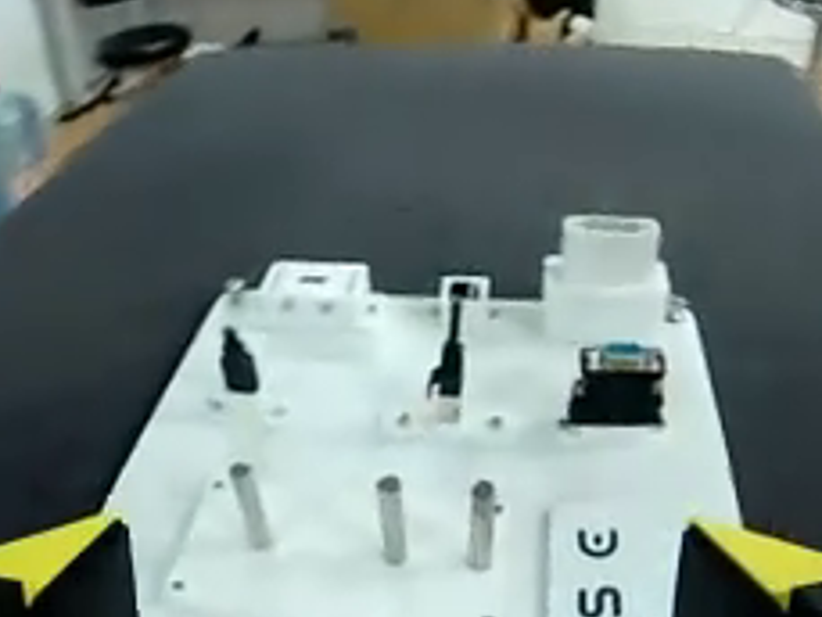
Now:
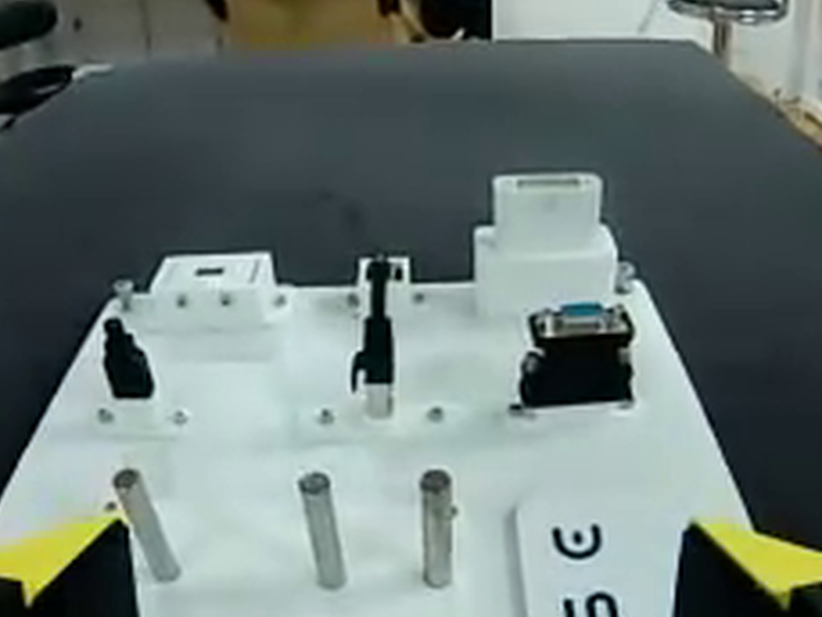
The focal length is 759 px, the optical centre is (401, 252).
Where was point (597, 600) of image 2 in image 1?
[606, 593]
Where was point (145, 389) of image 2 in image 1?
[251, 385]
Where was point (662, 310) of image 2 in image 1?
[704, 340]
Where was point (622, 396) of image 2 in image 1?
[654, 421]
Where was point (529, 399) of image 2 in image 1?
[575, 417]
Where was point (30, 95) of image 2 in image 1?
[137, 51]
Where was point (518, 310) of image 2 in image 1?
[574, 339]
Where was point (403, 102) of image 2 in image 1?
[499, 108]
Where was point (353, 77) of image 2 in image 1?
[453, 77]
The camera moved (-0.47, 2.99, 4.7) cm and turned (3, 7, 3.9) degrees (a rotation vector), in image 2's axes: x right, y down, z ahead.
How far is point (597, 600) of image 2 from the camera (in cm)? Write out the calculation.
In image 1: (606, 593)
Lens distortion: too large to triangulate
Depth by eye ≈ 19.2 cm
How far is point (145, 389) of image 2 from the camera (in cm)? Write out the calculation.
In image 1: (251, 385)
Lens distortion: too large to triangulate
Depth by eye ≈ 26.1 cm
